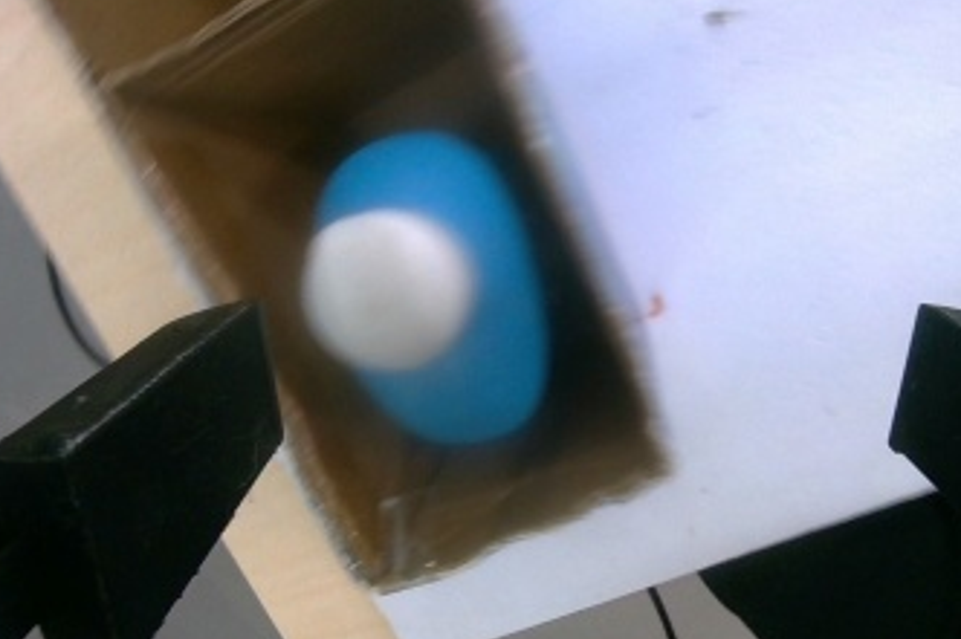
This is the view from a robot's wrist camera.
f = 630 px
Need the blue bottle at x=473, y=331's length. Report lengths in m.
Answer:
0.083 meters
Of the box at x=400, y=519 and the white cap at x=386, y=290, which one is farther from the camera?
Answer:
the box
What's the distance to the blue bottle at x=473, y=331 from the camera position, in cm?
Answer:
13.6 centimeters
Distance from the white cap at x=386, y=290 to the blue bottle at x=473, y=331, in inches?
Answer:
0.9 inches
